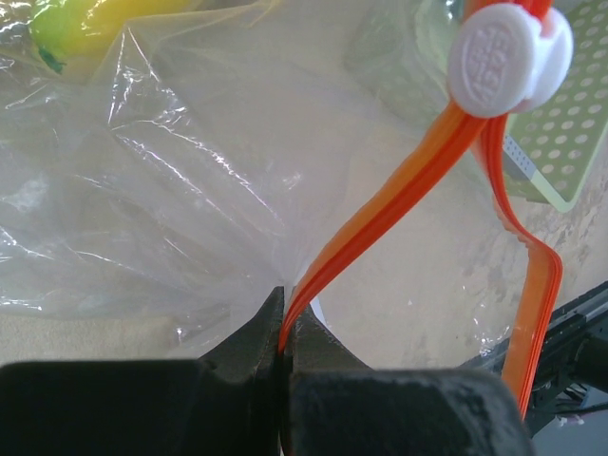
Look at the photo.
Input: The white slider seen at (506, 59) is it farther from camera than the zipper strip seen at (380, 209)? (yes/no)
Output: no
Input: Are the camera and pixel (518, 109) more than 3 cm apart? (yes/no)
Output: yes
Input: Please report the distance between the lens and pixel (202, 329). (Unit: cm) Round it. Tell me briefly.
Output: Pixel (202, 329) has a depth from the camera of 25 cm.
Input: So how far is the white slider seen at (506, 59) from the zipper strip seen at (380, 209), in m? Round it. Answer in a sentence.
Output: The 3D distance between the white slider seen at (506, 59) and the zipper strip seen at (380, 209) comes to 0.04 m.
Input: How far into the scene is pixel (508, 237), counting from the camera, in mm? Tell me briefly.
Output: From the lens, pixel (508, 237) is about 397 mm away.
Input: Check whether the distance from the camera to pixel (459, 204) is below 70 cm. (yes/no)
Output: yes
